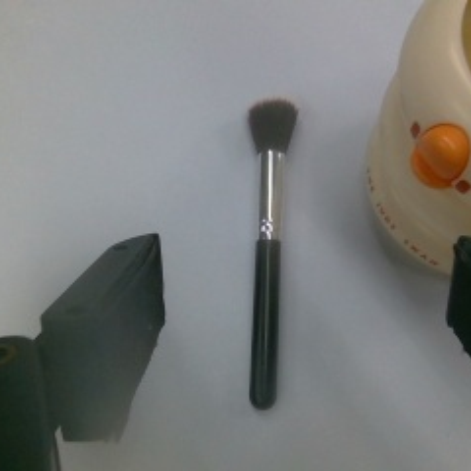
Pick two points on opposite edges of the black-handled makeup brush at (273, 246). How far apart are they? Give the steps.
True span ~ 14.2 cm
Edges: (273, 101), (273, 403)
Span in pixels = 403 - 101 = 302 px
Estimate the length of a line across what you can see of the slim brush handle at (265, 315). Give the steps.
True span ~ 7.4 cm
Edges: (262, 409), (269, 240)
Span in pixels = sqrt((269 - 262)**2 + (409 - 240)**2) = 169 px
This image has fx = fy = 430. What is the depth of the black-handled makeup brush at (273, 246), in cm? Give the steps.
Distance from the camera = focal length * true span / span in pixels = 430 * 14.2 / 302 = 20.2 cm
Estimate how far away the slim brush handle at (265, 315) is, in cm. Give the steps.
Distance from the camera = focal length * true span / span in pixels = 430 * 7.4 / 169 = 18.8 cm
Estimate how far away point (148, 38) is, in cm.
25.0
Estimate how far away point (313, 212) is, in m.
0.213
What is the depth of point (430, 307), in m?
0.197
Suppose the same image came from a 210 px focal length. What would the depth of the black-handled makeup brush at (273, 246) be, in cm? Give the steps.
Distance from the camera = focal length * true span / span in pixels = 210 * 14.2 / 302 = 9.9 cm
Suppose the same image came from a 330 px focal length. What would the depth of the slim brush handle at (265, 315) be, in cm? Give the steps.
Distance from the camera = focal length * true span / span in pixels = 330 * 7.4 / 169 = 14.4 cm
